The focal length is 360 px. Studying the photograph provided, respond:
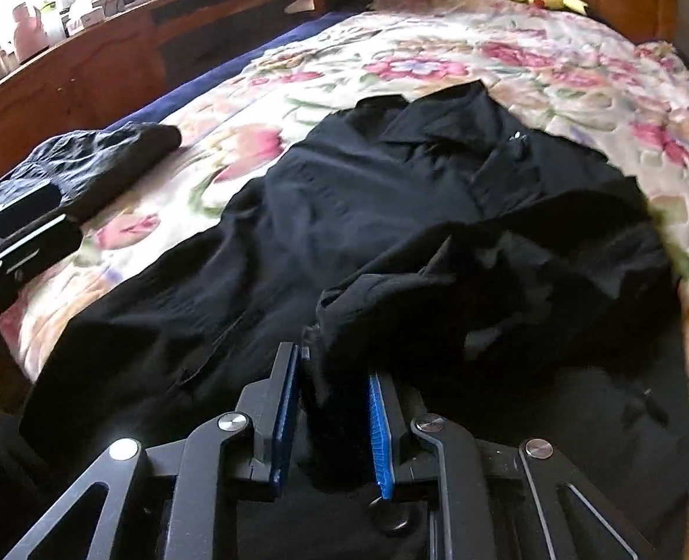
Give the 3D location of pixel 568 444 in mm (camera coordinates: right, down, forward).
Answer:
(125, 93, 159)

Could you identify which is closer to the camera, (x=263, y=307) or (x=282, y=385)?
(x=282, y=385)

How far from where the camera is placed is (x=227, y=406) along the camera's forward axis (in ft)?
0.637

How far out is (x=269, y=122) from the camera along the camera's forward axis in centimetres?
49.4

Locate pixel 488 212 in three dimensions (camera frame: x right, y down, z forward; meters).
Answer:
(0.138, -0.063, 0.323)

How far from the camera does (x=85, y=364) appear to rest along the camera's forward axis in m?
0.191

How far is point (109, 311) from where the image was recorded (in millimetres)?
208

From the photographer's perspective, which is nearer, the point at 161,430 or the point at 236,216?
the point at 161,430

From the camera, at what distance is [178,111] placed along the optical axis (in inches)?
22.82

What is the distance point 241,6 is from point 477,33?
0.978 m

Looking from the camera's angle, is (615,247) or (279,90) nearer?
(615,247)

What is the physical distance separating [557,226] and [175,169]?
0.457 metres

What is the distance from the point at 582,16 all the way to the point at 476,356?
150.8 centimetres

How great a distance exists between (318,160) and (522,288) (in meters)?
0.239

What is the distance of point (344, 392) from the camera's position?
0.111 metres

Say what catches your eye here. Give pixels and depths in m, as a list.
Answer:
- black shirt (393,192): 0.327 m

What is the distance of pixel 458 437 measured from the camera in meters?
0.074

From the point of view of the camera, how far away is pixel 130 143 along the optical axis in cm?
41.3
